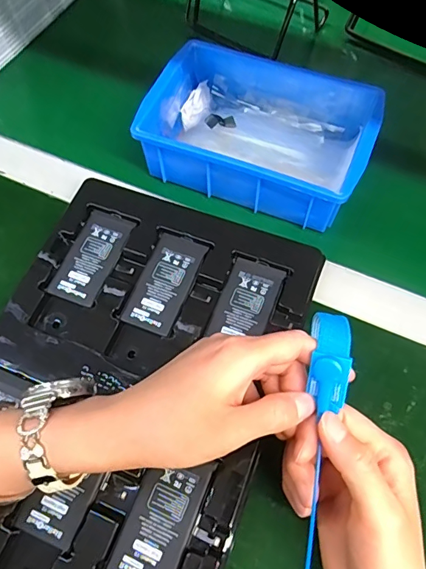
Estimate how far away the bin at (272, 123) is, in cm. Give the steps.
Edge pixels: (144, 96), (365, 170)
True size ≈ 22.4 cm
Size in the image = √((365 − 144)² + (170 − 96)²) = 233 px
Focal length ≈ 440 px
Distance from the camera = focal length × true size ÷ size in the image = 440 × 22.4 ÷ 233 = 42.3 cm
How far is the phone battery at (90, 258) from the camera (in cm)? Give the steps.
Edge pixels: (116, 215), (66, 301)
True size ≈ 8.5 cm
Size in the image = √((116 − 66)² + (301 − 215)²) = 99 px
Distance from the camera = focal length × true size ÷ size in the image = 440 × 8.5 ÷ 99 = 37.8 cm
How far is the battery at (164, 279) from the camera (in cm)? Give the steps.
Edge pixels: (185, 237), (141, 329)
True size ≈ 8.5 cm
Size in the image = √((185 − 141)² + (329 − 237)²) = 102 px
Distance from the camera = focal length × true size ÷ size in the image = 440 × 8.5 ÷ 102 = 36.7 cm
